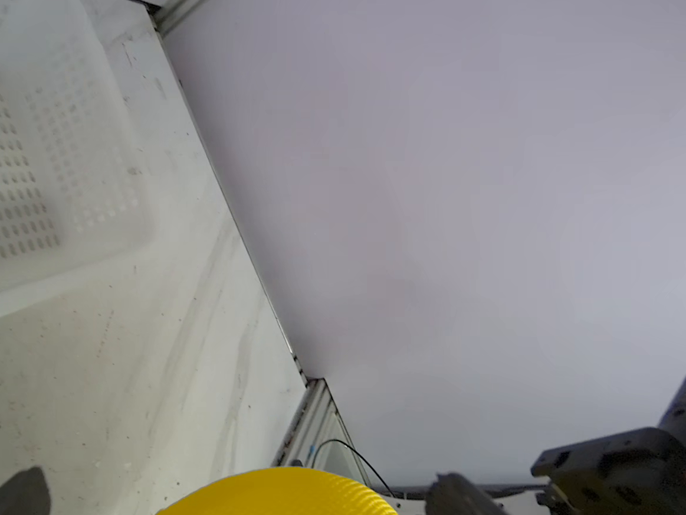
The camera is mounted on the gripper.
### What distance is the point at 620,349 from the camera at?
Around 27.9 in

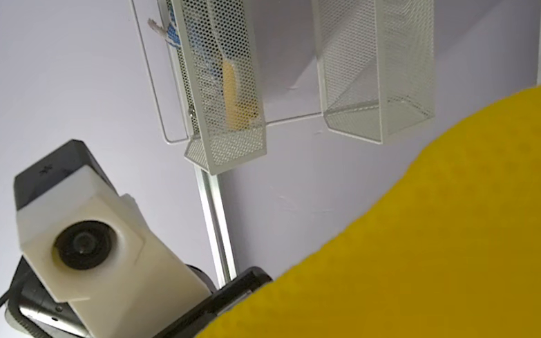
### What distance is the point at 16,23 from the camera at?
Around 22.8 in

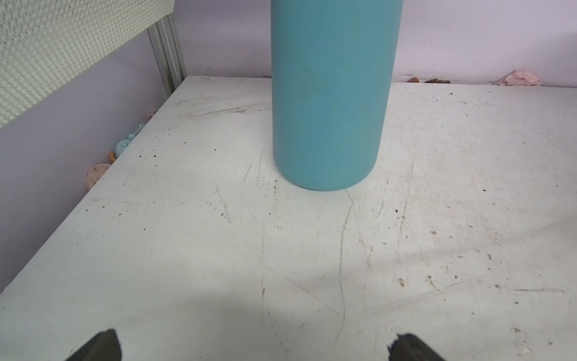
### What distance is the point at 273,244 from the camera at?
Around 9.1 in

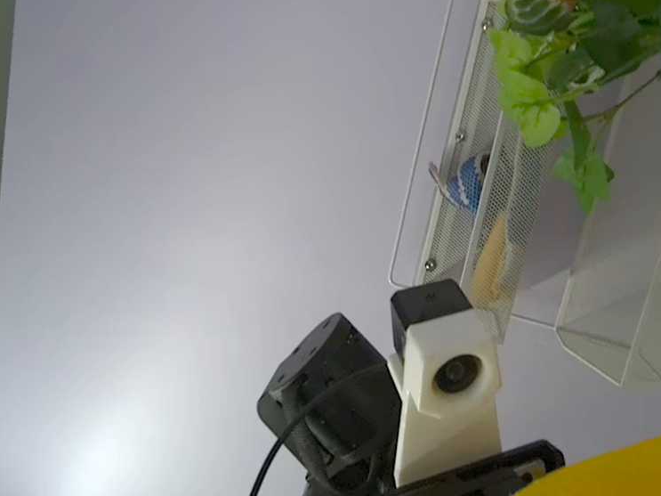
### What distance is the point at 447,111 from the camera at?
Around 26.5 in

